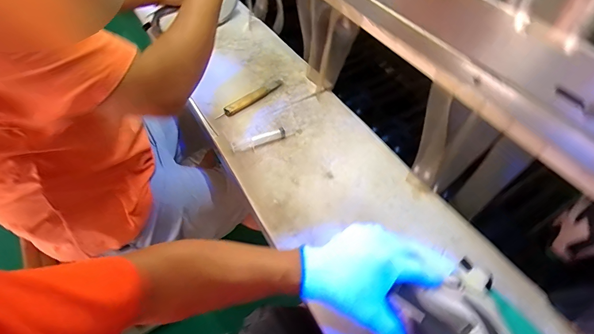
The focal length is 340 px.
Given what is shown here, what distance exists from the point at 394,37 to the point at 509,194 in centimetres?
40.4

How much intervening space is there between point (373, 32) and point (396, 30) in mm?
64

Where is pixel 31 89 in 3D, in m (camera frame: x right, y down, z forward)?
(-0.344, -0.101, 0.436)

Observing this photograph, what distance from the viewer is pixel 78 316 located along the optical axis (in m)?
0.305

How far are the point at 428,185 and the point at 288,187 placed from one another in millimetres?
268

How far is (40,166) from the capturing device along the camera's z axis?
59.0 cm

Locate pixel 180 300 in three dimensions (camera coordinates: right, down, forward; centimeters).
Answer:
(-14.0, 16.1, 41.3)

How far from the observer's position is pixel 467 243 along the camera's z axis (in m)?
0.569

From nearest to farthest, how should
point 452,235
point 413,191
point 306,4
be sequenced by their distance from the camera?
point 452,235 → point 413,191 → point 306,4

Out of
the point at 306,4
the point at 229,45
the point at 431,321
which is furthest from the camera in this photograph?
the point at 229,45

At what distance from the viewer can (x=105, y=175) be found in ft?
2.275

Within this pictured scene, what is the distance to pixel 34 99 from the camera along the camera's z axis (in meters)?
0.453

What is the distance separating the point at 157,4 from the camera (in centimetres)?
95.9

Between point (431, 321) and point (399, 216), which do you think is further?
point (399, 216)

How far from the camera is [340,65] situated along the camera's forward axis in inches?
29.84

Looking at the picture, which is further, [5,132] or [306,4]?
[306,4]

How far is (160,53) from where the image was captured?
0.520 meters

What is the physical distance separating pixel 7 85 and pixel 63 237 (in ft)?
1.217

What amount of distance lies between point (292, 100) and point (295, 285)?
49.6 cm

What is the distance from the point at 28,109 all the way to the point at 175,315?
0.344 metres

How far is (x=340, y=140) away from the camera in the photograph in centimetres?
73.0

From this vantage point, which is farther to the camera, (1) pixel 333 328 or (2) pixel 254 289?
(1) pixel 333 328

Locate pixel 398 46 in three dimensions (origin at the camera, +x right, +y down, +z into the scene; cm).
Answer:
(17.6, -21.0, 59.4)
